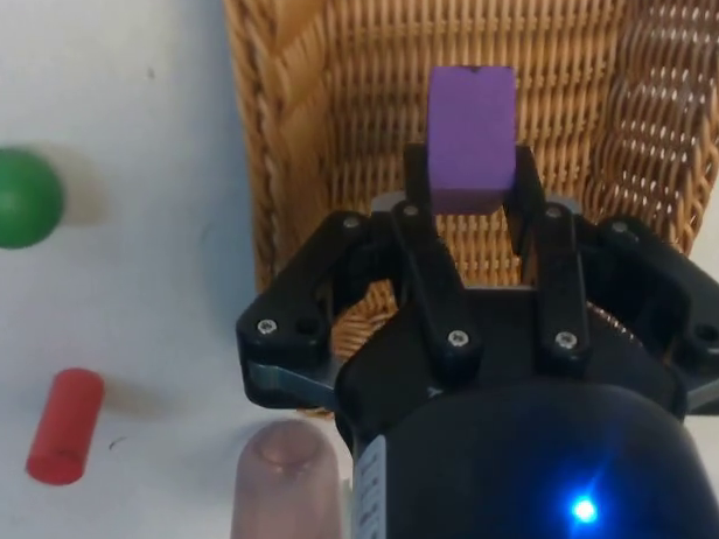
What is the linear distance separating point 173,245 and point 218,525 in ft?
0.824

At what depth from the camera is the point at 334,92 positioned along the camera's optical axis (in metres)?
0.316

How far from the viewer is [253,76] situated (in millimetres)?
259

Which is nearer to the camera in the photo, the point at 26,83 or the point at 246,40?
the point at 246,40

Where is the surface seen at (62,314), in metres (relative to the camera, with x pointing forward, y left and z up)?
(0.389, 0.161, -0.025)

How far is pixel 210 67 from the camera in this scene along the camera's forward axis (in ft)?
1.034

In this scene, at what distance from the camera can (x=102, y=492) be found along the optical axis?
0.485m

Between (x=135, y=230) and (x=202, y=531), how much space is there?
267 millimetres

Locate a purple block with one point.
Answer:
(469,137)

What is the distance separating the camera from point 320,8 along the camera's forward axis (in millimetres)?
293

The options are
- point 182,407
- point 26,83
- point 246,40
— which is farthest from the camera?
point 182,407

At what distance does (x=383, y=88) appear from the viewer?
12.48 inches

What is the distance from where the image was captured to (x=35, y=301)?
0.382m

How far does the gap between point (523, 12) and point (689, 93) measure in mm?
76

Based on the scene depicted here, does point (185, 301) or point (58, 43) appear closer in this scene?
point (58, 43)

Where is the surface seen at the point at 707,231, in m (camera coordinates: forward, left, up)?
(0.392, -0.191, 0.021)

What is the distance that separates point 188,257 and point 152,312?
4.4cm

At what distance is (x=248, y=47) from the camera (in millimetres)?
253
